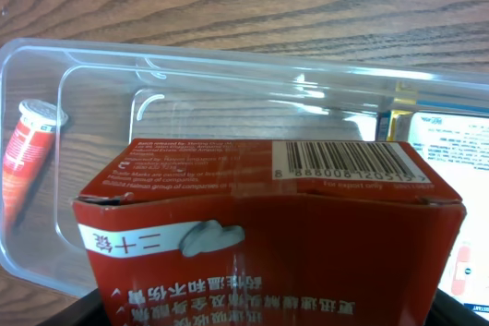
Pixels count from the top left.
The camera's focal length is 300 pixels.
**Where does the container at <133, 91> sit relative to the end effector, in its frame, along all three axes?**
left by 114 mm, up by 22 mm, forward by 185 mm

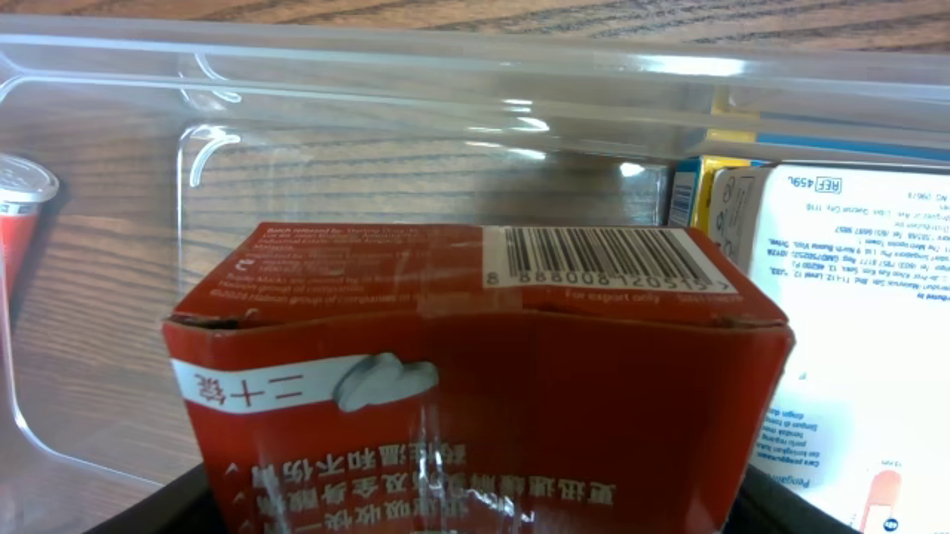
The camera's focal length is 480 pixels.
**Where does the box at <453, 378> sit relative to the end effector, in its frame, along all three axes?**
left by 2 mm, up by 36 mm, back by 26 mm

